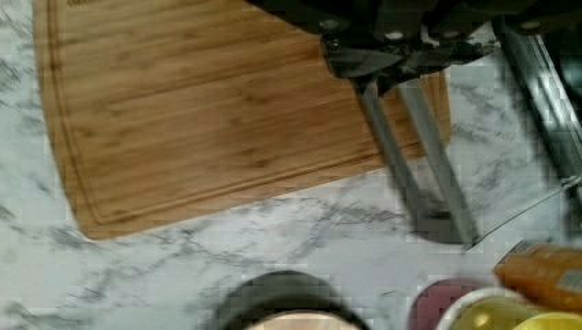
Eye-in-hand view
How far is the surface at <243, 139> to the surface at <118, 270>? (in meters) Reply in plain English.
My estimate is 0.186 m.

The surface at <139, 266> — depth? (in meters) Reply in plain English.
0.441 m or so.

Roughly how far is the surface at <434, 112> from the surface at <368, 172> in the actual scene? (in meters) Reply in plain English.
About 0.099 m.

